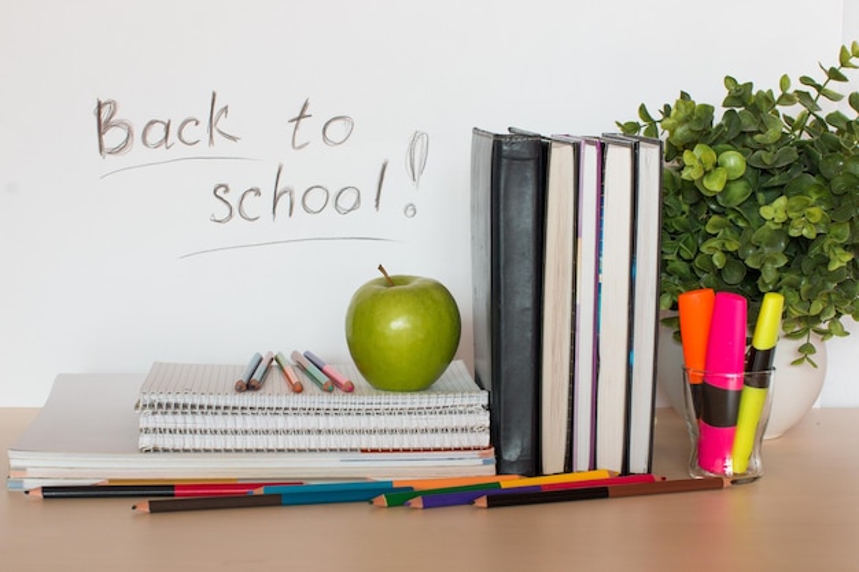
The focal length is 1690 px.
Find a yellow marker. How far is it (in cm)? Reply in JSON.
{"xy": [756, 379], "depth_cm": 107.5}
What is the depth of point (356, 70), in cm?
124.8
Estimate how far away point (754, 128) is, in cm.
112.7
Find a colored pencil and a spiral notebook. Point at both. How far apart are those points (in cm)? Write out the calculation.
Colored pencil: at (253, 499), depth ~ 101.7 cm
Spiral notebook: at (305, 413), depth ~ 105.1 cm
Offset across the image ~ 5.7 cm
Depth offset = 105.1 - 101.7 = 3.4 cm
Distance = sqrt(offset across the image**2 + depth offset**2) = sqrt(5.7**2 + 3.4**2) = 6.6 cm
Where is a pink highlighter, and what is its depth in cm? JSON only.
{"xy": [722, 383], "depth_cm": 107.1}
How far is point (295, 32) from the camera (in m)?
1.240
